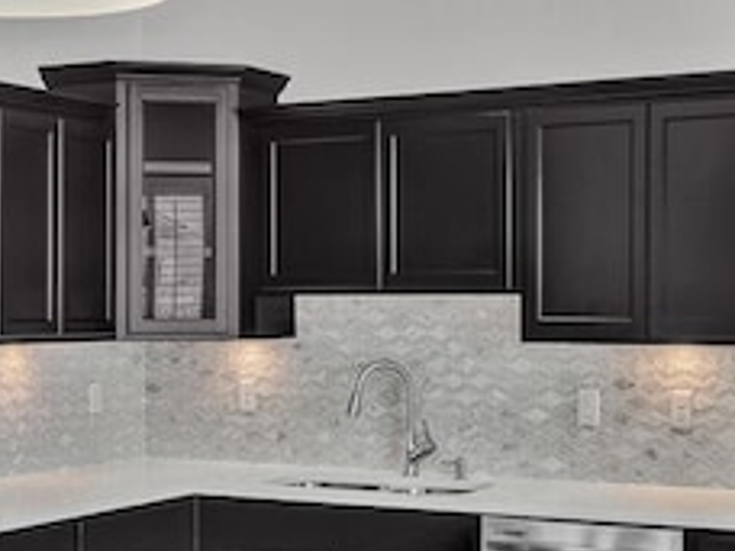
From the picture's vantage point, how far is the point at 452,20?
5621mm

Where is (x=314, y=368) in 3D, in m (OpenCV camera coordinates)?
(-0.20, 0.34, 5.80)

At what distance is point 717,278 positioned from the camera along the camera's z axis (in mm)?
4838

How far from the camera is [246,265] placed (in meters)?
5.54

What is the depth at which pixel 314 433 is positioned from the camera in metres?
5.81

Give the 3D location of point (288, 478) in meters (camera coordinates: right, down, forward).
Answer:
(-0.28, 0.71, 5.55)

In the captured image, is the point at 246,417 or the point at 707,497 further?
the point at 246,417

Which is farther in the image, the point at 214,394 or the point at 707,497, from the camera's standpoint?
the point at 214,394

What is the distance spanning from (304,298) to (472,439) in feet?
2.69

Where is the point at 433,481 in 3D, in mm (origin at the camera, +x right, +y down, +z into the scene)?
(219, 697, 5390)

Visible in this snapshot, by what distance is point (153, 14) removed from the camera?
6.16 metres

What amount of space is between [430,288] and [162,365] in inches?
53.4

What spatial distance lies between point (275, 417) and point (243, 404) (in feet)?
0.50

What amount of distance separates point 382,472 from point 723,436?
1210 millimetres

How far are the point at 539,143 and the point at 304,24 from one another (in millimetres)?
1217

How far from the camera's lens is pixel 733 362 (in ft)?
16.7

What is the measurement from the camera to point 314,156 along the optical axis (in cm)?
549

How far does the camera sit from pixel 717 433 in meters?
5.13

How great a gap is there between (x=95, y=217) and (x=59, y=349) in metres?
0.60

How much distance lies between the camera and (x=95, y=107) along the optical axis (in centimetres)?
537
